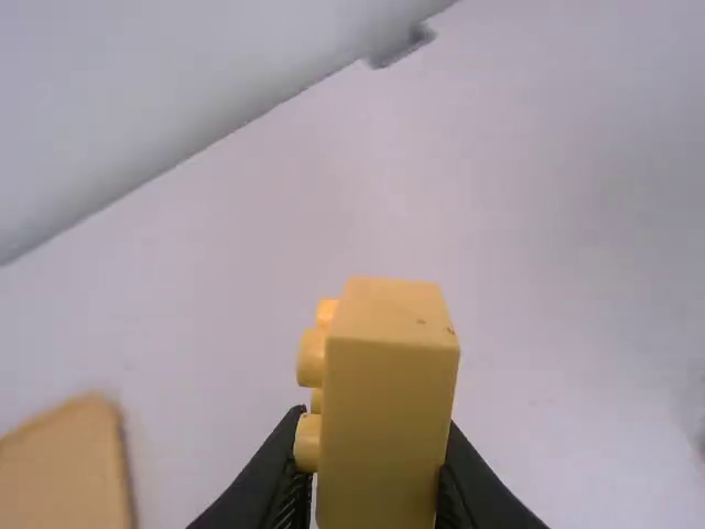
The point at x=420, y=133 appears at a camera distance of 35.1 cm.
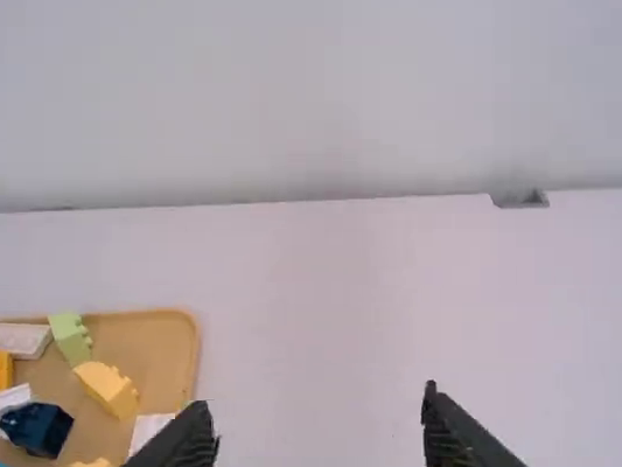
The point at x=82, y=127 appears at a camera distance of 53.1 cm.
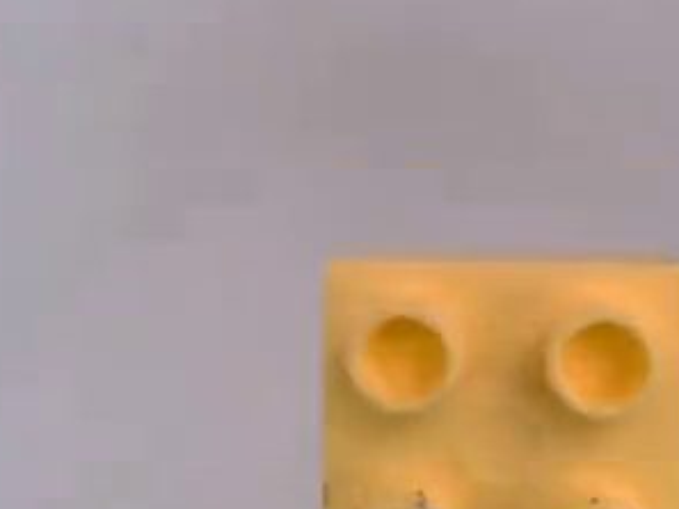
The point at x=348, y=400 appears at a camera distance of 8.5 cm.
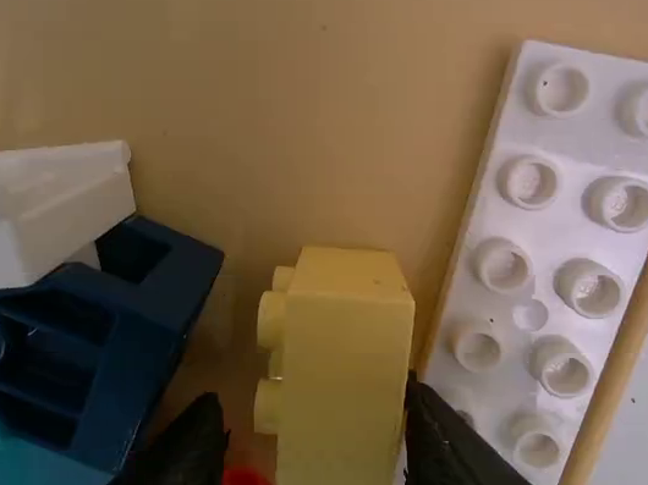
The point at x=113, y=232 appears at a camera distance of 9.2 cm.
